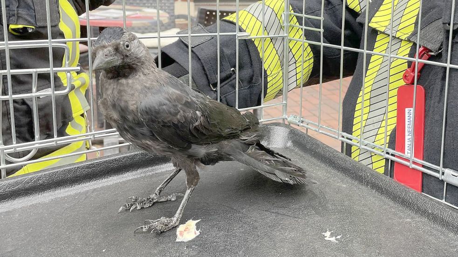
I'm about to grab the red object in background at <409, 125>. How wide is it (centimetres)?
Maybe 3.4 centimeters.
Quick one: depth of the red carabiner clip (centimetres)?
The camera is 81.9 centimeters from the red carabiner clip.
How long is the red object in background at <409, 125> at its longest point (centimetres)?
It's 17.9 centimeters long.
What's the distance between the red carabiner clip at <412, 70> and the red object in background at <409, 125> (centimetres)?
Roughly 7.1 centimeters.
